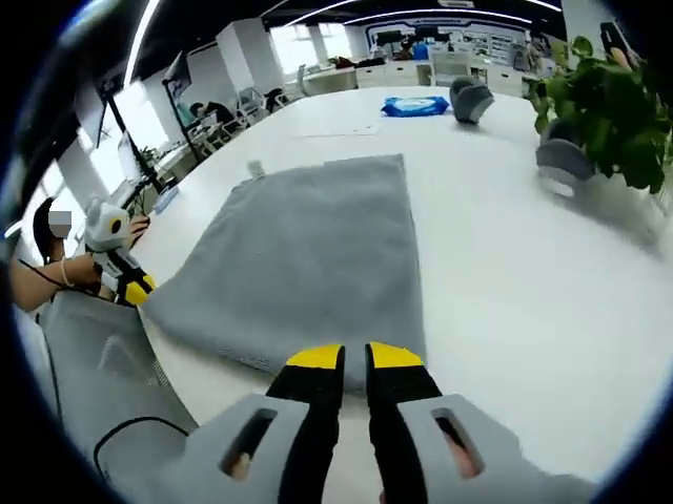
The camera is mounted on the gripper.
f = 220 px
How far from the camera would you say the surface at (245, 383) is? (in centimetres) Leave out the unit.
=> 16.5
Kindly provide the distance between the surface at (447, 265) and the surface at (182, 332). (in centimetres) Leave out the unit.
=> 33.2
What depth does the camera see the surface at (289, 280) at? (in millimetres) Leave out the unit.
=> 226
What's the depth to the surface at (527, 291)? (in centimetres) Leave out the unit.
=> 15.6
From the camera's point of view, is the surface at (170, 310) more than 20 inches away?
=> No.
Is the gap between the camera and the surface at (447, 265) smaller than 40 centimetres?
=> Yes.
